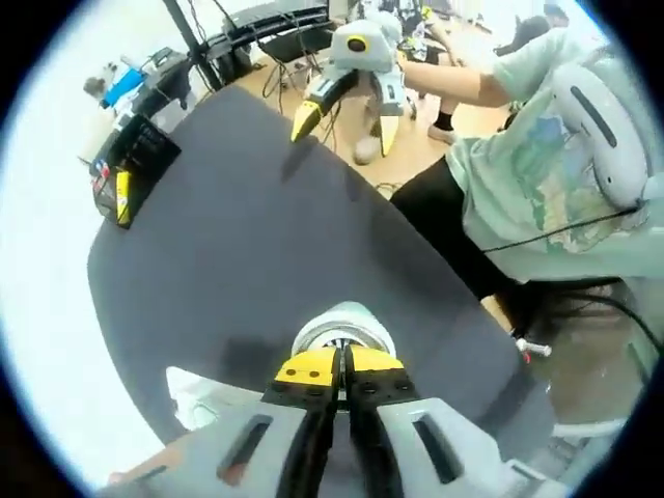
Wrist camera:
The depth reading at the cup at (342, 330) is 4 in.
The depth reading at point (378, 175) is 45 in.
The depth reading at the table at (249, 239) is 11 in.
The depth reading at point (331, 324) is 5 in.
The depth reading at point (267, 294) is 11 in.
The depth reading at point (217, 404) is 7 in.
